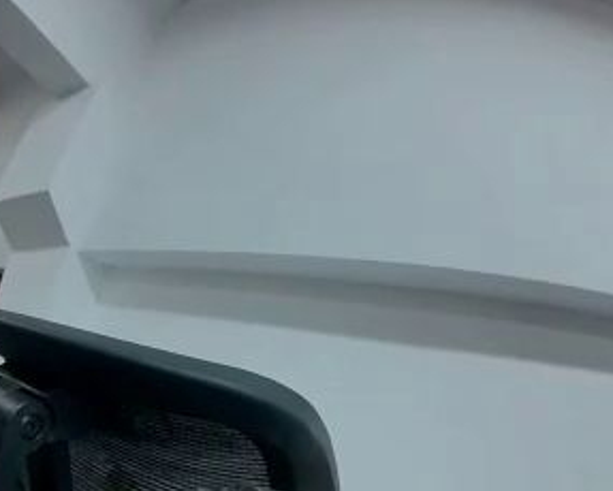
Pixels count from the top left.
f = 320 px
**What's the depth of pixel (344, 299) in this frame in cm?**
91.4

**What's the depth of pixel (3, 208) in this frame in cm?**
95.6

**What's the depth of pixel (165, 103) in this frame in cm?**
124.6

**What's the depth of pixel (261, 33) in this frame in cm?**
135.2

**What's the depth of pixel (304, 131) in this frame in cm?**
103.1

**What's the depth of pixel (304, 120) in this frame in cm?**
105.2

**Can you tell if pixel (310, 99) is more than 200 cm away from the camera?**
no

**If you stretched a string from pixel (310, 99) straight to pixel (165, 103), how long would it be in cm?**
60.0

